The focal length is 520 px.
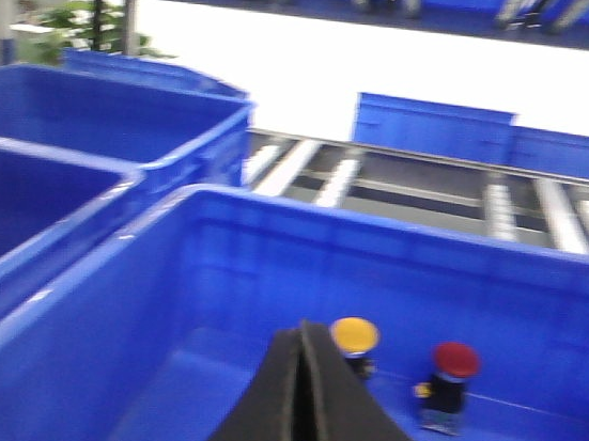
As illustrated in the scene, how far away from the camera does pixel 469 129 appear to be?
1.120m

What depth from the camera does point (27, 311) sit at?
297 millimetres

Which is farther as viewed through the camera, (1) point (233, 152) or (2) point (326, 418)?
(1) point (233, 152)

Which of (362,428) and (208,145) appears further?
(208,145)

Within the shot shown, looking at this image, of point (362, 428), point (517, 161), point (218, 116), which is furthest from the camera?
point (517, 161)

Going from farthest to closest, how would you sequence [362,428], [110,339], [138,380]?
1. [138,380]
2. [110,339]
3. [362,428]

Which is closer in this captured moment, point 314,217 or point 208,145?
point 314,217

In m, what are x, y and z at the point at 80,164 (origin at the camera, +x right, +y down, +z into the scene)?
(-0.199, -0.052, 0.492)

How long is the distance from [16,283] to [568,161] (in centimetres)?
122.5

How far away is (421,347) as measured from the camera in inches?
18.63

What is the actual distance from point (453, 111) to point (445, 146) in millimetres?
76

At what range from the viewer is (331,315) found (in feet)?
1.595

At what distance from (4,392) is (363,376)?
0.892 feet

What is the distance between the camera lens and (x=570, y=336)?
0.429 m

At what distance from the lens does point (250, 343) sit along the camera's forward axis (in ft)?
1.702

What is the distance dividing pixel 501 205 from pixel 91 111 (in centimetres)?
68.0

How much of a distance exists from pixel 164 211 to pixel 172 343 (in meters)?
0.140

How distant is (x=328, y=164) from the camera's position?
991mm

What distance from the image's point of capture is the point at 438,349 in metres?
0.426

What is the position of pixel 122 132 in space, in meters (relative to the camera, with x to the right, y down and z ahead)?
(-0.265, -0.135, 0.814)

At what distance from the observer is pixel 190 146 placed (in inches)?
22.01

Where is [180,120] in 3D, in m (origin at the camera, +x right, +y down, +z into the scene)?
(-0.170, -0.149, 0.783)

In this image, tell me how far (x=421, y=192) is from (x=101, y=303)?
0.751 metres
